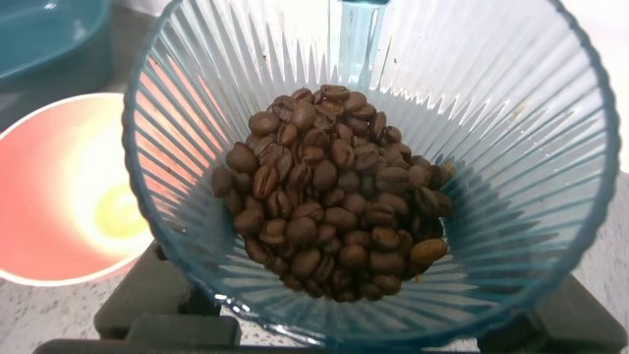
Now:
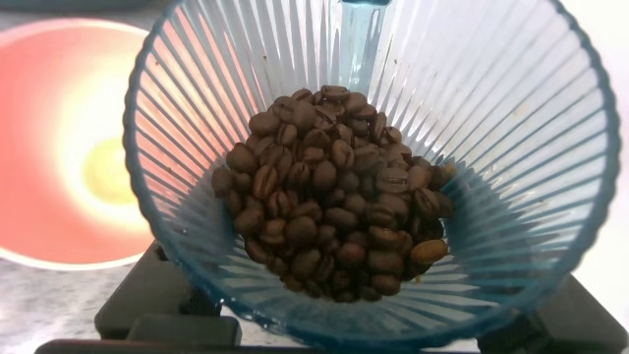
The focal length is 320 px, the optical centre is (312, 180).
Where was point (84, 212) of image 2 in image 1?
[103, 252]
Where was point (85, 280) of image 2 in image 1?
hidden
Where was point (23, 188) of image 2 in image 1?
[48, 243]
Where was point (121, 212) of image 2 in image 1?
[133, 243]
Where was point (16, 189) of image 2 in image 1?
[42, 244]
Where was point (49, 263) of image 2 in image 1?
[66, 280]
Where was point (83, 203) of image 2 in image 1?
[101, 245]
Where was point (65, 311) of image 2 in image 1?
hidden
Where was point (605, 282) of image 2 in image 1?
out of view
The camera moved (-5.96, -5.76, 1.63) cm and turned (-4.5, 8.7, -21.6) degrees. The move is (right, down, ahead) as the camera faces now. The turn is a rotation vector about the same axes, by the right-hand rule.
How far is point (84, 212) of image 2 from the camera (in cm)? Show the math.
Match in image 1: (103, 252)
Lens distortion: small
Corrected for the turn = (103, 252) rotated by (4.5, -8.7, 21.6) degrees = (19, 133)
Disparity in y = 133 − 212 = -79 px
Pixels from centre = 133 − 180 = -47 px
Depth = (focal length × move down − pixels from centre × move ahead) / disparity = (320 × (-5.76) − (-47) × 1.63) / (-79) = (-1843.2 − (-76.61)) / (-79) = -1766.59 / (-79) = 22.4 cm
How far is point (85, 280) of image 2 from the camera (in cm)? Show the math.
Match in image 1: hidden, so can't triangulate
Depth by eye ≈ 21.5 cm
